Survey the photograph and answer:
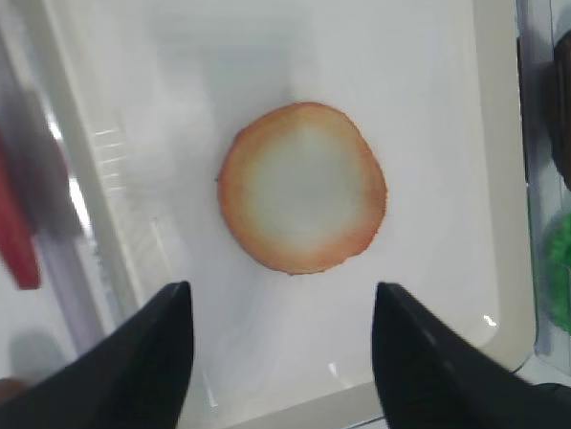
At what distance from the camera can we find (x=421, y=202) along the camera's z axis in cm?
29.9

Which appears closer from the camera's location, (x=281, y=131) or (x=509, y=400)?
(x=509, y=400)

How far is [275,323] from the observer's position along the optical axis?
0.985 ft

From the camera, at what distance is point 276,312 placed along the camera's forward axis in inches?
11.76

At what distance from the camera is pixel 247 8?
0.814 feet

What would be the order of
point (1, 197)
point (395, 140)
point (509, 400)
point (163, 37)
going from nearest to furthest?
point (509, 400) < point (1, 197) < point (163, 37) < point (395, 140)

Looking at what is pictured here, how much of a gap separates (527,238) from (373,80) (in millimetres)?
141

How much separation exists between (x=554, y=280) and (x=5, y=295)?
13.54 inches

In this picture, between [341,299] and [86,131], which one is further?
[341,299]

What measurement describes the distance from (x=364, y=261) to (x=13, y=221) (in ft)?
0.65

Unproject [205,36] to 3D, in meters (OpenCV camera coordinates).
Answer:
(-0.043, -0.095, 0.247)

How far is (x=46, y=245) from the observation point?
256 mm

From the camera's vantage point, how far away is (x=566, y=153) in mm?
274

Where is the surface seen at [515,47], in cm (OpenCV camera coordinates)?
(13.3, -9.7, 27.1)

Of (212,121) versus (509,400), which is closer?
(509,400)

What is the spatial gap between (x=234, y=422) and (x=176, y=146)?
0.18 m

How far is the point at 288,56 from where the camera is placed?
26.0 cm

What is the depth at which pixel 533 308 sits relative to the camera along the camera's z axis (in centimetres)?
33.1

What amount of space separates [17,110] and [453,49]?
0.24 metres

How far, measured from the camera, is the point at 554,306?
335 mm

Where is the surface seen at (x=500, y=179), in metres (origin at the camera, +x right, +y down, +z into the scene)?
(0.136, -0.022, 0.299)

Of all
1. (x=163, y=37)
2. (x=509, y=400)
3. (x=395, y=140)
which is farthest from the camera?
(x=395, y=140)

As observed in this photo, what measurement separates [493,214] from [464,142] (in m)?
0.05
